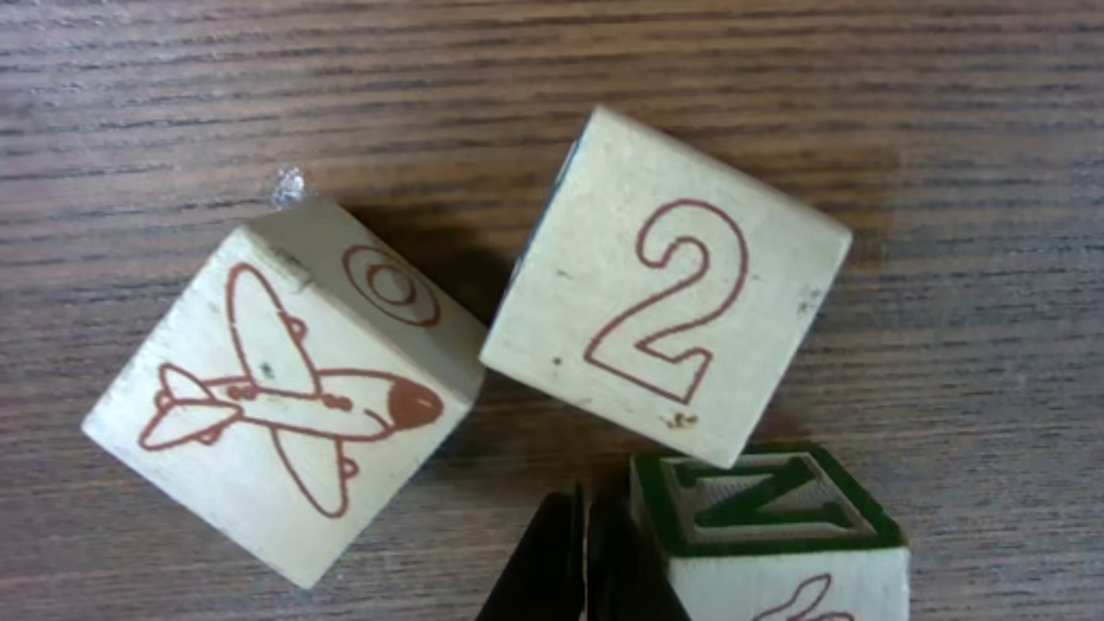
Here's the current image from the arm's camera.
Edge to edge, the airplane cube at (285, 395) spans 2.9 cm.
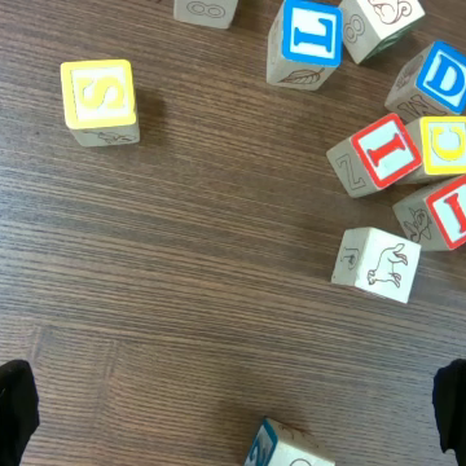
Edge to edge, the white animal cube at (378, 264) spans 4.0 cm.
